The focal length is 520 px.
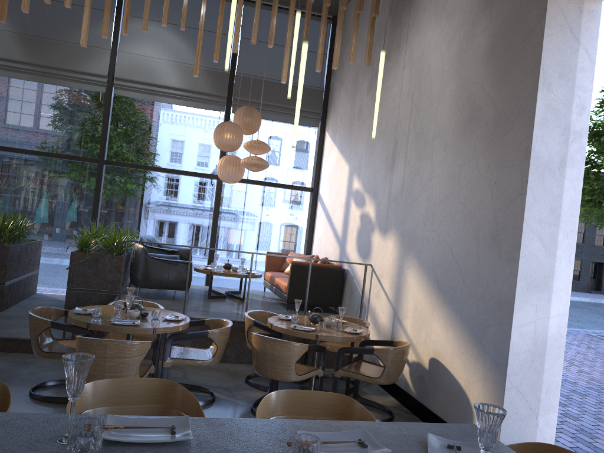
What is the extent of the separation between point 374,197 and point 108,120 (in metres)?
4.98

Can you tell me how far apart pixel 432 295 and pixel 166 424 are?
409cm

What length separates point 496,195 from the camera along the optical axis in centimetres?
440

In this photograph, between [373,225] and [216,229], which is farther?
[216,229]

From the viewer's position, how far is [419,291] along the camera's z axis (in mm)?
5550

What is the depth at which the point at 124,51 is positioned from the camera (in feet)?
30.0

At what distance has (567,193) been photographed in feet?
13.5

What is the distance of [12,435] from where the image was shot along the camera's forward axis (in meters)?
1.39

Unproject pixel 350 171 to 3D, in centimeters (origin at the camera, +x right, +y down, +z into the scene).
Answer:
(76, -87, 827)

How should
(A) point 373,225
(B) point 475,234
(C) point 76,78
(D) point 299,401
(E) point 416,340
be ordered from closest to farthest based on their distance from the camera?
(D) point 299,401, (B) point 475,234, (E) point 416,340, (A) point 373,225, (C) point 76,78

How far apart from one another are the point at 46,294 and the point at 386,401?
6141 millimetres

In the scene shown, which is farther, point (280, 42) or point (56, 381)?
point (280, 42)

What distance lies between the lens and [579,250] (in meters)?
31.7

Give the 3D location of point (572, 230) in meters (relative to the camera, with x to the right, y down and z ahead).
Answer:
(2.14, 0.03, 4.14)

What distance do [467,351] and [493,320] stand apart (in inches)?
18.4

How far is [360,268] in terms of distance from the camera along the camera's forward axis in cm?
733

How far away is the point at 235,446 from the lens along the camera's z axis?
1.48m

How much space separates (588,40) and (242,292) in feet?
21.5

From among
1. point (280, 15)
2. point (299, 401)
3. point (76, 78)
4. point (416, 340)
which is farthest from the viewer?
point (280, 15)

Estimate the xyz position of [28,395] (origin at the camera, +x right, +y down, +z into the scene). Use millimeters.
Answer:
(-2434, 1504, 4656)

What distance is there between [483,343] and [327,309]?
4.06 meters

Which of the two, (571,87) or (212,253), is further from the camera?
(212,253)

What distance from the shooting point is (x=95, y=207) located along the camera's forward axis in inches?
357
